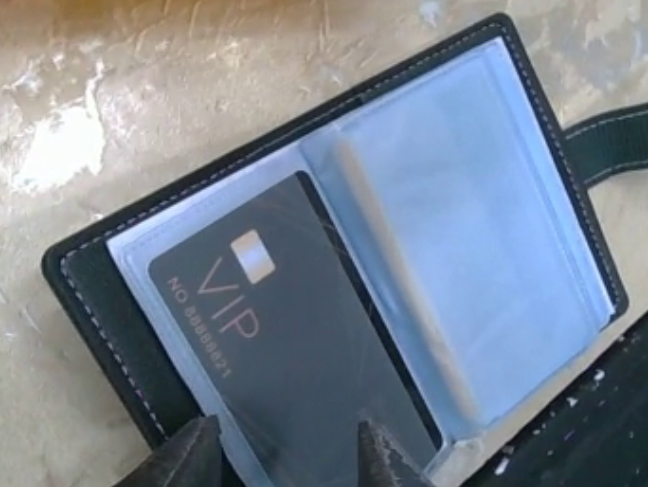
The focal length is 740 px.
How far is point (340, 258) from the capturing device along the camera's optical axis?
187 mm

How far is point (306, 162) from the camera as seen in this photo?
0.612 ft

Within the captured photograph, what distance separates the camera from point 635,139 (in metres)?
0.248

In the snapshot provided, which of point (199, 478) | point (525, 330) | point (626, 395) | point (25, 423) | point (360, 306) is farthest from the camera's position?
point (626, 395)

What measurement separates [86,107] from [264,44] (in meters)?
0.049

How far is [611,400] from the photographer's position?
23.9cm

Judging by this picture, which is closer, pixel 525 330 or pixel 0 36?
pixel 0 36

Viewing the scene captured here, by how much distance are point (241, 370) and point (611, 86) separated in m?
0.161

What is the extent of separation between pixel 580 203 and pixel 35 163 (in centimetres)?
15.4

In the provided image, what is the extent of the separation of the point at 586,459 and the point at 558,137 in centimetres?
10.3

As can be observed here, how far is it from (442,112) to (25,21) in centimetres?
10.5

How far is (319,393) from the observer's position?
0.180 meters

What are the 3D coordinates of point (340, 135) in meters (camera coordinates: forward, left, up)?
(0.189, -0.004, 0.027)

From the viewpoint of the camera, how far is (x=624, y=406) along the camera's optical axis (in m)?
0.241

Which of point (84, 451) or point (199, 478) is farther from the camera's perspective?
point (84, 451)

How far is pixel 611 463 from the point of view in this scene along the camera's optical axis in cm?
23.7

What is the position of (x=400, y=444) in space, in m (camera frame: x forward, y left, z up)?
(0.191, -0.020, -0.053)

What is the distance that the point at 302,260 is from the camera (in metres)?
0.182

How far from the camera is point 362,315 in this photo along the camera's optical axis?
7.44 inches

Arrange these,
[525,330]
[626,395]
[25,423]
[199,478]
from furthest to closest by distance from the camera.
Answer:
[626,395] > [525,330] > [25,423] > [199,478]

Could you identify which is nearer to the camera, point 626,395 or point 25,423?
point 25,423

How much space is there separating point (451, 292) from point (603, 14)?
4.57 inches

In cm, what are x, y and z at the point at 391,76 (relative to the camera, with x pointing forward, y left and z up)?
(20.5, -1.8, 4.5)
